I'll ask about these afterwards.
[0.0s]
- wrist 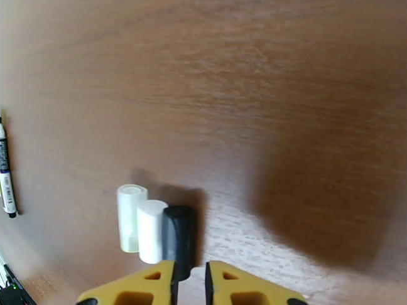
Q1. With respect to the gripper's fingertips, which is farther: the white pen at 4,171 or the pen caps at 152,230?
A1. white pen

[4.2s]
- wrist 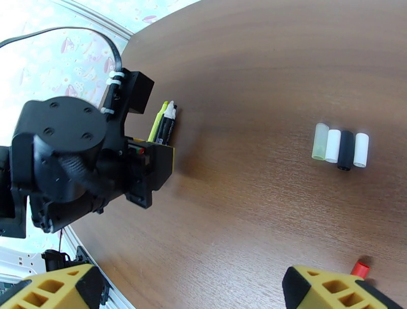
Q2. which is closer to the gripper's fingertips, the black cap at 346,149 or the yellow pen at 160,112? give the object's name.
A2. black cap

